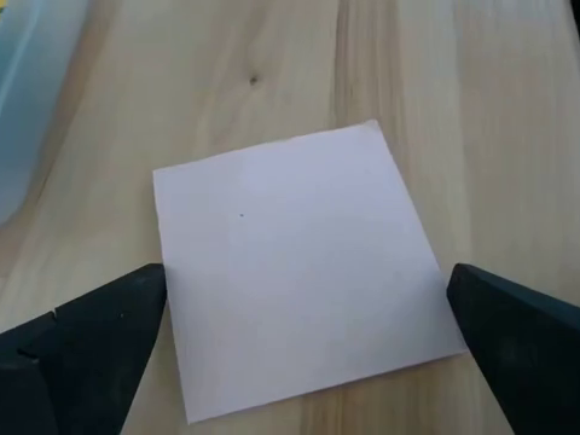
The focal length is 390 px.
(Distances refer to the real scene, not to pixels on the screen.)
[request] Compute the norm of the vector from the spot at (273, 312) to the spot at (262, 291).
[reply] 0.6 cm
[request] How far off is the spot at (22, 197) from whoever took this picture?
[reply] 11.0 cm
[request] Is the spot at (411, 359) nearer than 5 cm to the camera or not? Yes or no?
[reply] No
